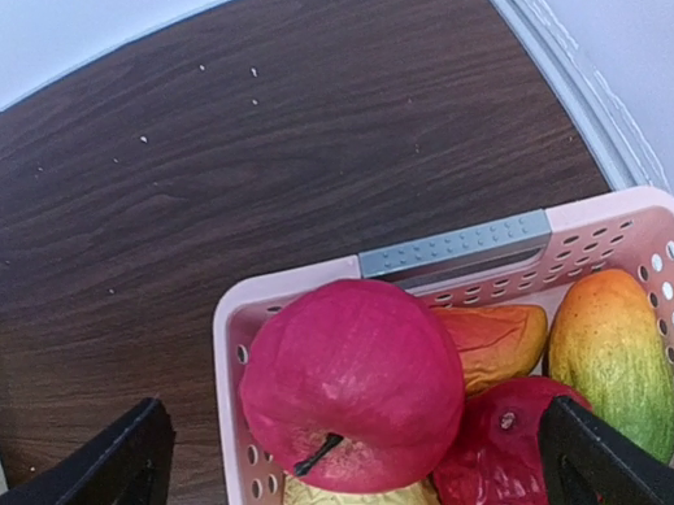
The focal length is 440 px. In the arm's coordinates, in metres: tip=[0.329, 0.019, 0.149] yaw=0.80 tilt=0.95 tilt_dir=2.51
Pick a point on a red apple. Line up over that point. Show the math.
Red apple: at (349, 387)
Going straight down, the gripper lands at: (374, 430)
Error right in the image: about -0.005 m
Error up in the image: about 0.013 m
Image right, in the arm's axes = (cos(yaw), sin(yaw)) = (cos(0.80), sin(0.80)) = (0.697, 0.717)
Image up, in the arm's axes = (-sin(yaw), cos(yaw)) = (-0.717, 0.697)
Move = error right * image right + error up * image up = -0.005 * (0.697, 0.717) + 0.013 * (-0.717, 0.697) = (-0.013, 0.005) m
New position = tip + move = (0.329, 0.019) + (-0.013, 0.005) = (0.316, 0.024) m
Length of the move = sqrt((-0.013)^2 + 0.005^2) = 0.014 m
Lined up to begin with (within 0.02 m)? 0.014 < 0.02, so yes
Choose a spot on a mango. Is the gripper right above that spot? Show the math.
Mango: at (609, 355)
Going straight down, the gripper lands at: (374, 430)
Error right in the image: about 0.090 m
Error up in the image: about 0.019 m
Image right, in the arm's axes = (cos(yaw), sin(yaw)) = (cos(0.80), sin(0.80)) = (0.697, 0.717)
Image up, in the arm's axes = (-sin(yaw), cos(yaw)) = (-0.717, 0.697)
Move = error right * image right + error up * image up = 0.090 * (0.697, 0.717) + 0.019 * (-0.717, 0.697) = (0.049, 0.078) m
New position = tip + move = (0.329, 0.019) + (0.049, 0.078) = (0.378, 0.097) m
Length of the move = sqrt(0.049^2 + 0.078^2) = 0.092 m
Lined up (within 0.02 m)? 0.092 >= 0.02, so no
